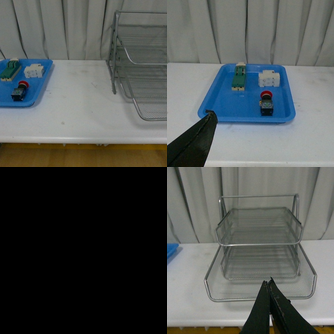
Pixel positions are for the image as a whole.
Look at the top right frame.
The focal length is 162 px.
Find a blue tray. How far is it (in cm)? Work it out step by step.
Position in the image: (220, 102)
Edges: (208, 92), (291, 94)
Span in the image = √((291 - 208)² + (94 - 92)²) = 83 px
Actual span ≈ 25.6 cm
Depth = focal length × actual span / span in the image = 162 × 25.6 / 83 = 50.0 cm
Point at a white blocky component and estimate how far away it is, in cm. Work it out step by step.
Position in the image: (269, 78)
Edges: (258, 78), (279, 78)
Span in the image = 279 - 258 = 21 px
Actual span ≈ 7.4 cm
Depth = focal length × actual span / span in the image = 162 × 7.4 / 21 = 57.1 cm
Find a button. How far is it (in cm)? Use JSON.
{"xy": [265, 101], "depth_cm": 46.4}
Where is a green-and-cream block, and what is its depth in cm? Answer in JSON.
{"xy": [239, 79], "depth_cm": 56.5}
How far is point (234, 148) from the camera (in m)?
0.370
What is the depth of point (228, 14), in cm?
61.4
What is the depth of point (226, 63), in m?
0.720
